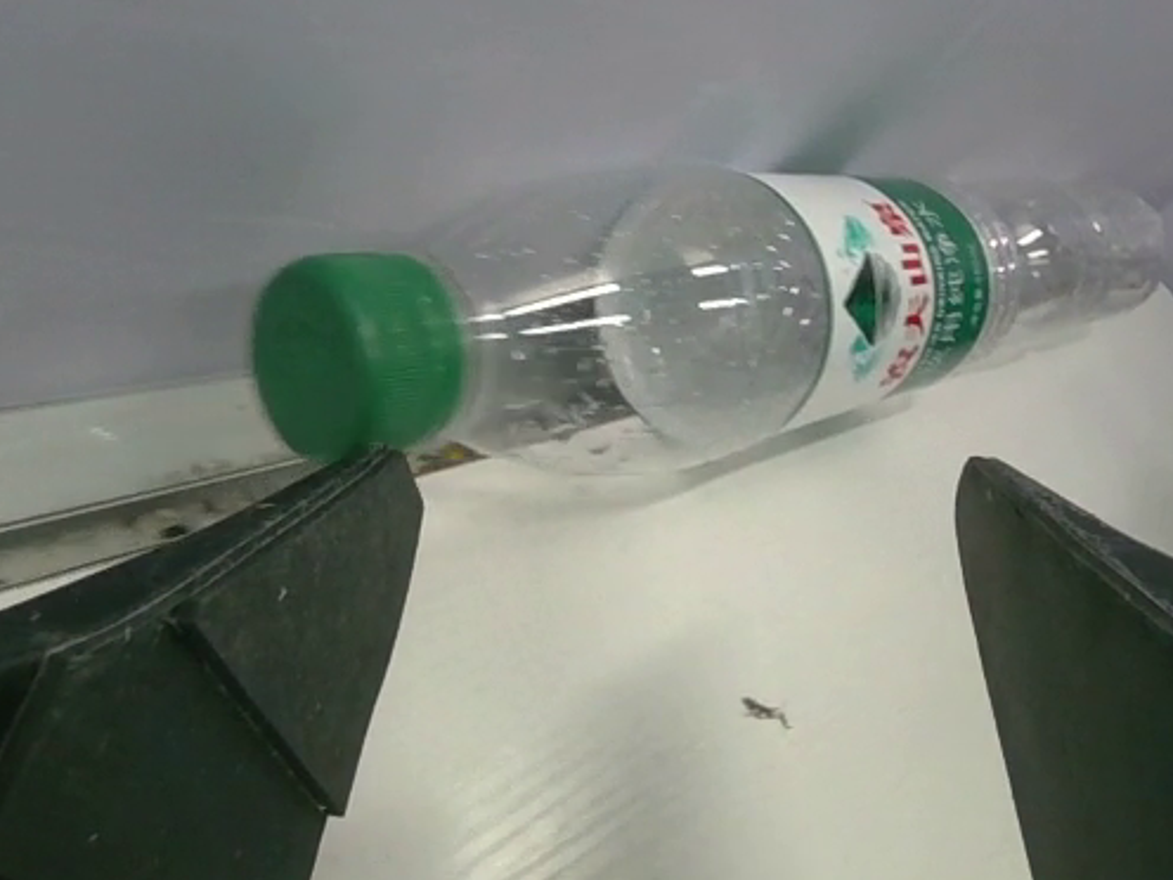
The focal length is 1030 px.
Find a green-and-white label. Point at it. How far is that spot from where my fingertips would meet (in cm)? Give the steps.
Where the fingertips would meet: pixel (681, 471), depth ≈ 14.9 cm
Green-and-white label: pixel (897, 240), depth ≈ 24.1 cm
Forward = object depth - fingertip depth = 24.1 - 14.9 = 9.2 cm
Right of the fingertips ≈ 4.8 cm
Down from the fingertips ≈ -4.4 cm
Distance = √(forward² + right² + down²) = √(9.2² + 4.8² + (-4.4)²) = 11.3 cm
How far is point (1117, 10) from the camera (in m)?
0.33
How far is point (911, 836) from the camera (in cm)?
21.9
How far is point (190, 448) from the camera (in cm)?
18.0
